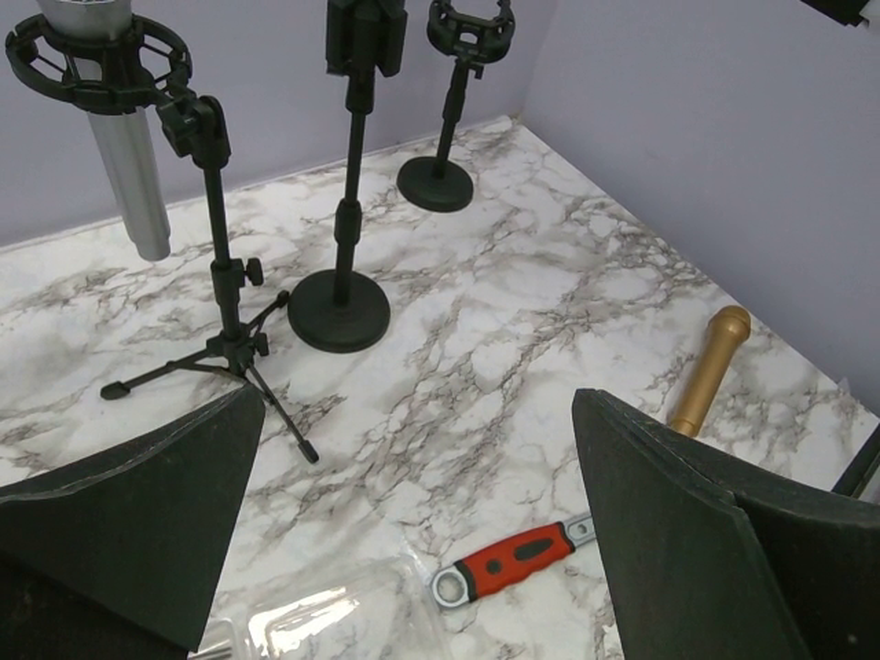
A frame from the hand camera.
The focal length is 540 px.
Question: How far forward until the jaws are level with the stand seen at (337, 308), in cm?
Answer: 31.0cm

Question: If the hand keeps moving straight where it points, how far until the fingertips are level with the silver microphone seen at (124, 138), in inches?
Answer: 9.3in

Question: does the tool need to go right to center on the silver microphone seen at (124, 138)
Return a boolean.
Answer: false

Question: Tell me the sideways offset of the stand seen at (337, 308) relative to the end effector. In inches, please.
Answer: 4.2in to the left

